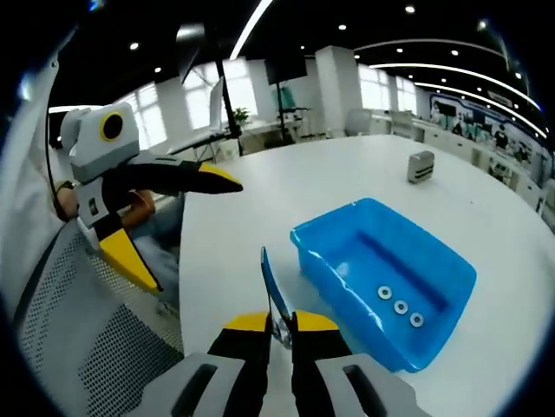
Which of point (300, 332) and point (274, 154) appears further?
point (274, 154)

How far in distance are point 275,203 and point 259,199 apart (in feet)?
0.13

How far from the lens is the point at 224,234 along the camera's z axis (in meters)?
0.28

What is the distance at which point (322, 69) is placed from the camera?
3022mm

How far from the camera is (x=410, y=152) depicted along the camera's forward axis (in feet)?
1.87

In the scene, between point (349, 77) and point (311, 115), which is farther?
point (311, 115)

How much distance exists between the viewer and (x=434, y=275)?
13.8 cm

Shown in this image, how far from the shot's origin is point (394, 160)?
1.599ft

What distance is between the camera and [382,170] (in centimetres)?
42.0

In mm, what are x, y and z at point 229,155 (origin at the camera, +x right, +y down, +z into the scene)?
(-179, -237, 598)

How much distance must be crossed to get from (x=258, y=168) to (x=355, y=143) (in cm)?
45.5

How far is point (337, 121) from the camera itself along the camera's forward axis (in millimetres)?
3481

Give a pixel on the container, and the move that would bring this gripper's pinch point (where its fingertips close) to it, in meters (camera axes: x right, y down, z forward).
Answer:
[382,269], offset (0.113, -0.008, 0.055)

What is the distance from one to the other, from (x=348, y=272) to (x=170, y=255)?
64.5cm

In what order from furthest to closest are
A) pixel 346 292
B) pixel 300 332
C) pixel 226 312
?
pixel 226 312, pixel 346 292, pixel 300 332

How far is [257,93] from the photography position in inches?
132.44

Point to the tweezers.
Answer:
(272, 291)

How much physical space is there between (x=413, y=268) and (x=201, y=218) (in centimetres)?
35.0

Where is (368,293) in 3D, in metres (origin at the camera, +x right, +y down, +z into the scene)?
(0.089, 0.072, 0.161)
